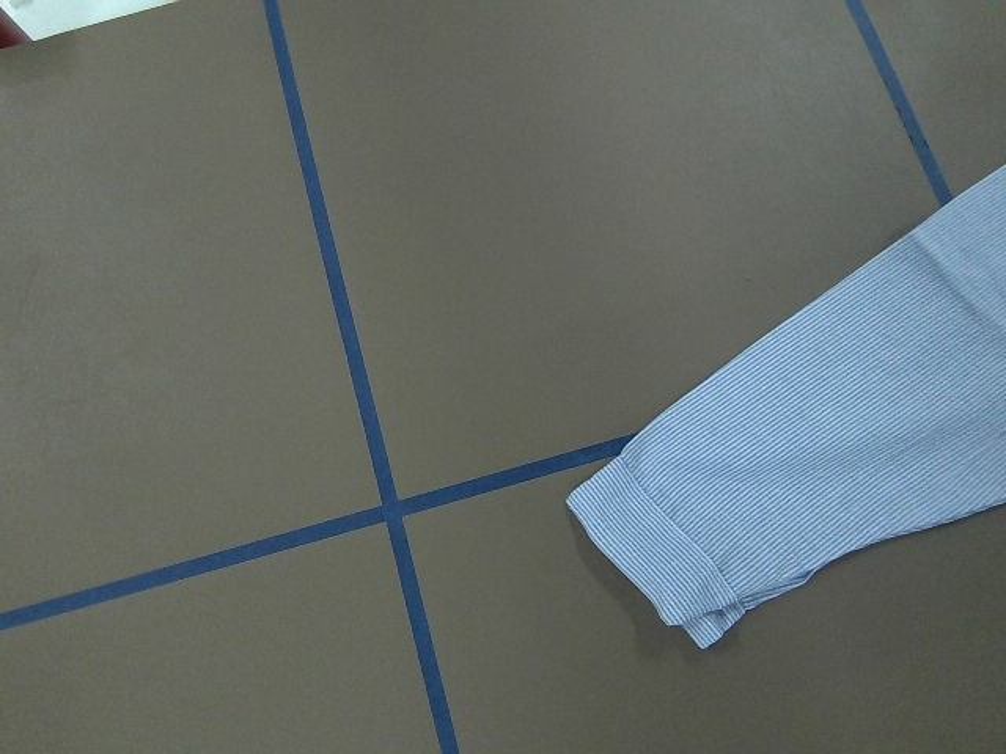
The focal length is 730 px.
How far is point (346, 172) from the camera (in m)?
0.50
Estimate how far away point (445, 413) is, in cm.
45.7
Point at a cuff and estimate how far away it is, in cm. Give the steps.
Pixel: (626, 525)
Edge pixels: (590, 480), (723, 631)
Apparent size = sqrt((723 - 590)^2 + (631 - 480)^2) = 201 px
Real size ≈ 11.3 cm
Distance from the camera = focal length * real size / apparent size = 730 * 11.3 / 201 = 41.0 cm
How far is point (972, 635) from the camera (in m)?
0.42
